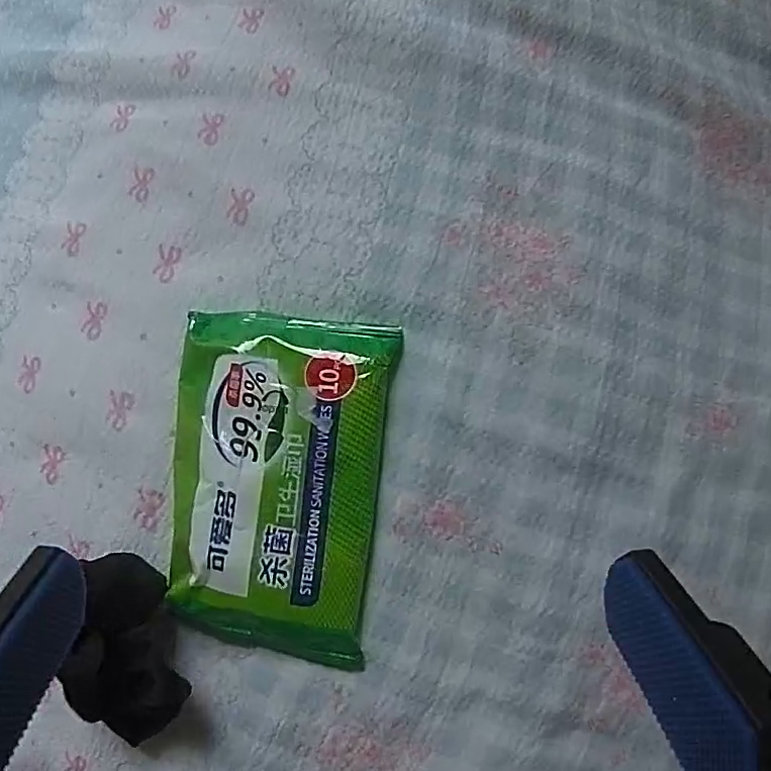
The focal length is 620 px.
- Which of the black scrunchie or the green wipes packet at x=279, y=411 would a wiper moving downward from the image's top border reach sooner?
- the green wipes packet
- To put a marker next to the black scrunchie on the side nearest the green wipes packet at x=279, y=411, should it go on the right or left of the black scrunchie in the photo?
- right
- To keep the green wipes packet at x=279, y=411 from colliding with the black scrunchie, which sideways direction in the image should it not be moved, left or right?
- left
